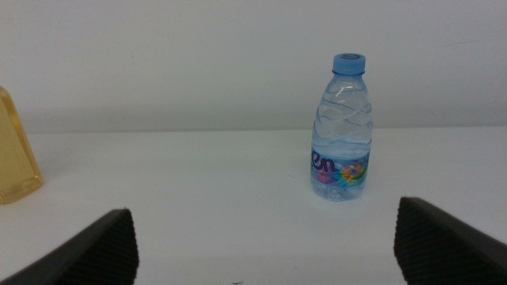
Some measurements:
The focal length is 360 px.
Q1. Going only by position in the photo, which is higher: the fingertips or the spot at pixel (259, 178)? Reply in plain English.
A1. The spot at pixel (259, 178) is higher in the photo.

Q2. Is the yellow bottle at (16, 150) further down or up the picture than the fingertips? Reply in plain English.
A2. The yellow bottle at (16, 150) is further up in the picture.

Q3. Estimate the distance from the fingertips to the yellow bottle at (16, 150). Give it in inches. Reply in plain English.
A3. The yellow bottle at (16, 150) is located 17.2 in from the end effector's fingertips.

